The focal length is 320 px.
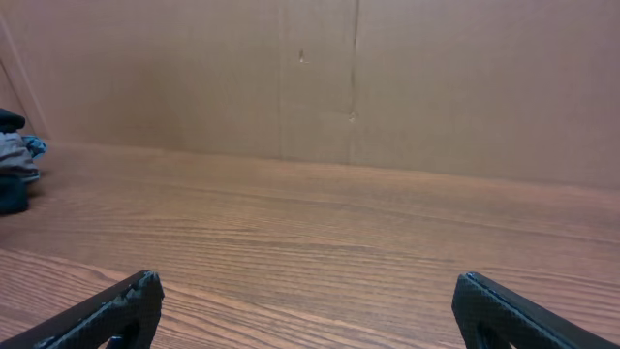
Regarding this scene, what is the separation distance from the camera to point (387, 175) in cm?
59.3

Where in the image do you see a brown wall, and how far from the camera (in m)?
[388, 87], 0.570 m

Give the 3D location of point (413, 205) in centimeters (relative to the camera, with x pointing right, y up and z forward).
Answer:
(16.7, -5.0, 49.5)

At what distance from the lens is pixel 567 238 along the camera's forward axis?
407 mm

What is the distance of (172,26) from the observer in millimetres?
626

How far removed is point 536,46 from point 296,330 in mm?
540

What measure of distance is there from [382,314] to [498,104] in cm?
42.4

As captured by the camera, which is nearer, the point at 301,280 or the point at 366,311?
the point at 366,311

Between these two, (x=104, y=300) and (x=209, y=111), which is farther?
(x=209, y=111)

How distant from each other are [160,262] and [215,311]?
0.117 m

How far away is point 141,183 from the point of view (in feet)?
1.929

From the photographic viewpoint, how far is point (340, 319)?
1.000 ft

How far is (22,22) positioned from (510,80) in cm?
102.4

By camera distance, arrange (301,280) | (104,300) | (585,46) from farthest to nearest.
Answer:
(585,46) → (301,280) → (104,300)

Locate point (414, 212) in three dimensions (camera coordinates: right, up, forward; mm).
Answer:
(161, -60, 474)

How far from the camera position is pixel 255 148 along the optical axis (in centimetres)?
69.0

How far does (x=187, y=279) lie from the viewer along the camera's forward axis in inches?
14.08

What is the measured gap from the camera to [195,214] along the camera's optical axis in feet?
1.595
